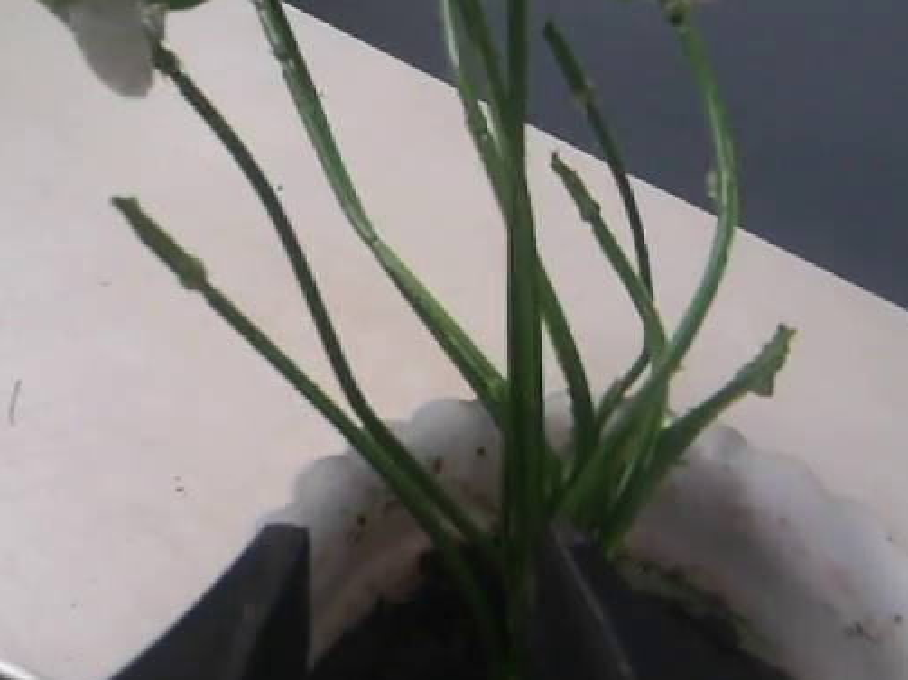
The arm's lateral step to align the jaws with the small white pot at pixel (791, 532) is 0.069 m to the right.
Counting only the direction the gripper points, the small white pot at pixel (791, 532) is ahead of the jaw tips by 0.043 m.
